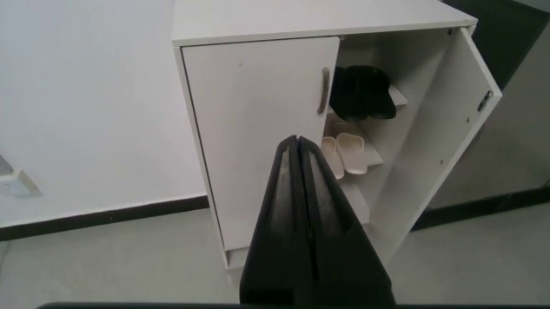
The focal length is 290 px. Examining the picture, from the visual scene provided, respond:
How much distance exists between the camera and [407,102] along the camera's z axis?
29.26 inches

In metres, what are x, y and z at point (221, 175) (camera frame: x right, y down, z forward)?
(-0.121, 0.049, 0.654)

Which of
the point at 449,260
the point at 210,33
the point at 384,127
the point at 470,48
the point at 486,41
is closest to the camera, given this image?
the point at 210,33

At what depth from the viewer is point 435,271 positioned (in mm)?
1071

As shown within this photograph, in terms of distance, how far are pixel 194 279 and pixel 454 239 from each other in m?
1.04

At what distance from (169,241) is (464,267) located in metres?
1.14

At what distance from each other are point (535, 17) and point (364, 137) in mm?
502

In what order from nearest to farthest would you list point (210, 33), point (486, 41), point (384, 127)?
point (210, 33)
point (486, 41)
point (384, 127)

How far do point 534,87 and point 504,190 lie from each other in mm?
564

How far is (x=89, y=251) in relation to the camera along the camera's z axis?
104.7cm

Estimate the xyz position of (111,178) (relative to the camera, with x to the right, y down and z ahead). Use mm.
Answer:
(-570, 84, 991)

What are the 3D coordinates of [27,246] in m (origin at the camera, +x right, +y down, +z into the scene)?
(-0.922, 0.342, 1.053)

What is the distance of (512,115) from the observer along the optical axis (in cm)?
78.4

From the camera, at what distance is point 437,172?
70.0 centimetres

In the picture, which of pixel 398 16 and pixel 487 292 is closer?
pixel 398 16

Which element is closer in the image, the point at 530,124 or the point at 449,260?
the point at 530,124

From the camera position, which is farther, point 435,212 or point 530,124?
point 435,212

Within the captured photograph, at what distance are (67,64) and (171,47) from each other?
25.9cm

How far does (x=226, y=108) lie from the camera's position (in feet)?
1.75

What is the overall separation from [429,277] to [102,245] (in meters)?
1.23

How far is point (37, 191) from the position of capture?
0.96 metres

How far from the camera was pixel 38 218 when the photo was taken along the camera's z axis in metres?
1.04

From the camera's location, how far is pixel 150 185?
1.06 meters
